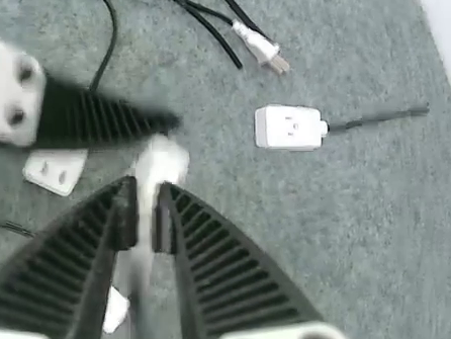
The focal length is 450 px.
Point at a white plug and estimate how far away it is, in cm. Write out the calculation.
Pixel: (283, 126)
Opposite edges: (255, 125), (326, 130)
Size in the image = sqrt((326 - 255)**2 + (130 - 125)**2) = 71 px
Actual size ~ 5.8 cm
Distance = focal length * actual size / size in the image = 450 * 5.8 / 71 = 36.8 cm
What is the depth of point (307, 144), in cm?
34.6
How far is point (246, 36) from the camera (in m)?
0.35
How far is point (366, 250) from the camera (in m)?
0.38
